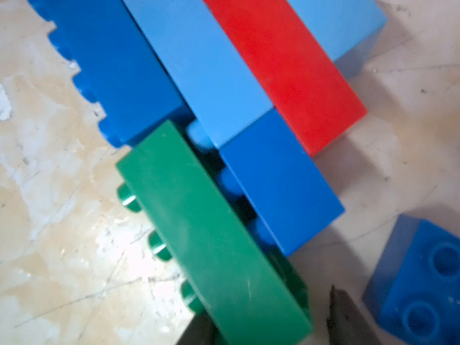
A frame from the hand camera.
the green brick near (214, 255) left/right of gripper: Left
